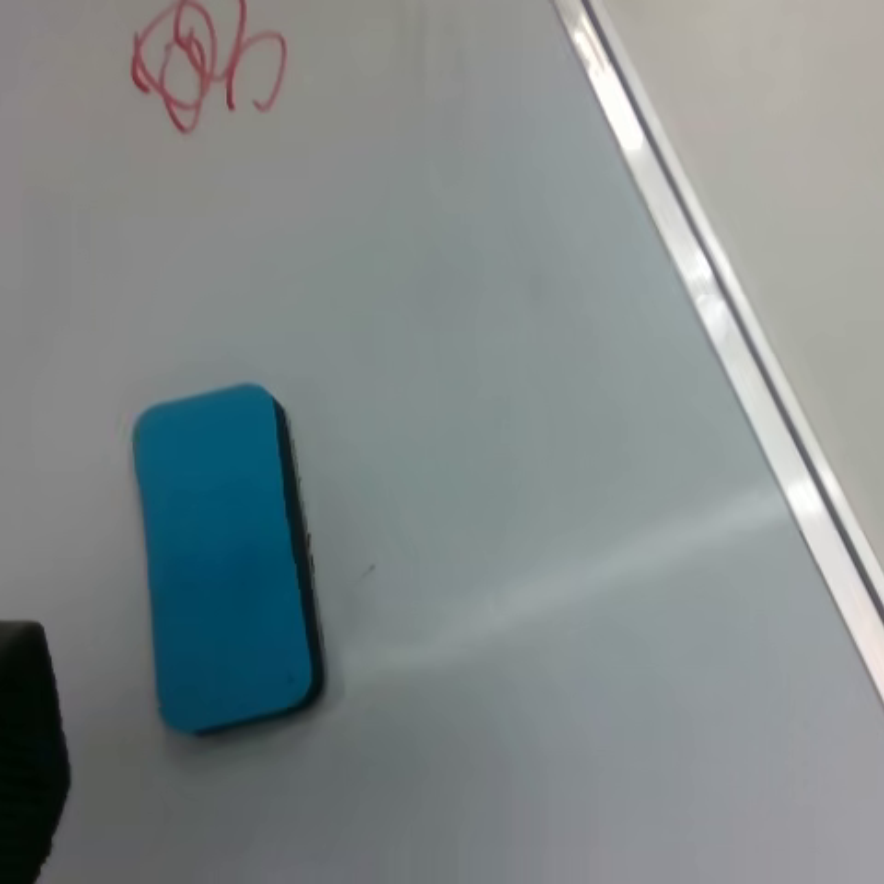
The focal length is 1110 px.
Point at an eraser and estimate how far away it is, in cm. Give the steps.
Pixel: (227, 555)
Edge pixels: (207, 392), (245, 724)
Size in pixels = √((245 − 207)² + (724 − 392)²) = 334 px
Physical size ≈ 12.4 cm
Depth = focal length × physical size ÷ size in pixels = 1110 × 12.4 ÷ 334 = 41.2 cm
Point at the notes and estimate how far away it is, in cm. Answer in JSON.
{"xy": [209, 61], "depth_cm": 50.7}
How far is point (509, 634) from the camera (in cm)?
37.8
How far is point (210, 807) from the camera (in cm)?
37.6
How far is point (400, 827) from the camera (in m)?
0.361
